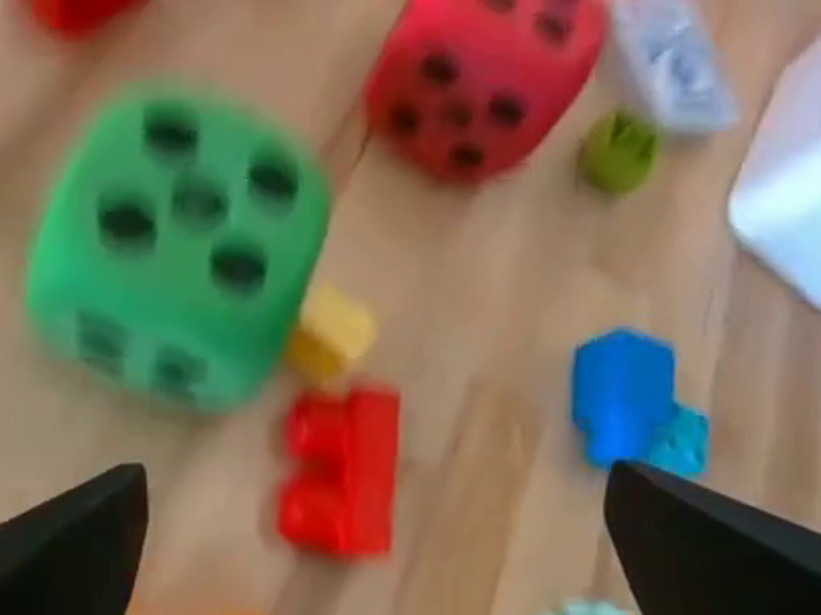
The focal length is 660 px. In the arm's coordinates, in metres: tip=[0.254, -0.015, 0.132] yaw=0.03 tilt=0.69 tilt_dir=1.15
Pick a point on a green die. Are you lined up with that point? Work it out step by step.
Green die: at (184, 227)
Going straight down, the gripper lands at: (216, 523)
Error right in the image ≈ -0.027 m
Error up in the image ≈ 0.080 m
Image right, in the arm's axes = (cos(yaw), sin(yaw)) = (cos(0.03), sin(0.03)) = (1.000, 0.030)
Image up, in the arm's axes = (-sin(yaw), cos(yaw)) = (-0.030, 1.000)
Move = error right * image right + error up * image up = -0.027 * (1.000, 0.030) + 0.080 * (-0.030, 1.000) = (-0.029, 0.079) m
Goal = tip + move = (0.254, -0.015) + (-0.029, 0.079) = (0.225, 0.064) m
Length of the move = sqrt((-0.029)^2 + 0.079^2) = 0.084 m
Lined up (within 0.02 m)? 0.084 >= 0.02, so no
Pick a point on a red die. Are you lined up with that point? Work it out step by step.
Red die: at (487, 62)
Going straight down, the gripper lands at: (216, 523)
Error right in the image ≈ 0.088 m
Error up in the image ≈ 0.175 m
Image right, in the arm's axes = (cos(yaw), sin(yaw)) = (cos(0.03), sin(0.03)) = (1.000, 0.030)
Image up, in the arm's axes = (-sin(yaw), cos(yaw)) = (-0.030, 1.000)
Move = error right * image right + error up * image up = 0.088 * (1.000, 0.030) + 0.175 * (-0.030, 1.000) = (0.083, 0.178) m
Goal = tip + move = (0.254, -0.015) + (0.083, 0.178) = (0.337, 0.163) m
Length of the move = sqrt(0.083^2 + 0.178^2) = 0.196 m
Lined up (within 0.02 m)? 0.196 >= 0.02, so no
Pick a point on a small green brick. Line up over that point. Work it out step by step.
Small green brick: at (618, 153)
Going straight down, the gripper lands at: (216, 523)
Error right in the image ≈ 0.200 m
Error up in the image ≈ 0.188 m
Image right, in the arm's axes = (cos(yaw), sin(yaw)) = (cos(0.03), sin(0.03)) = (1.000, 0.030)
Image up, in the arm's axes = (-sin(yaw), cos(yaw)) = (-0.030, 1.000)
Move = error right * image right + error up * image up = 0.200 * (1.000, 0.030) + 0.188 * (-0.030, 1.000) = (0.194, 0.194) m
Goal = tip + move = (0.254, -0.015) + (0.194, 0.194) = (0.448, 0.179) m
Length of the move = sqrt(0.194^2 + 0.194^2) = 0.274 m
Lined up to begin with (within 0.02 m)? 0.274 >= 0.02, so no
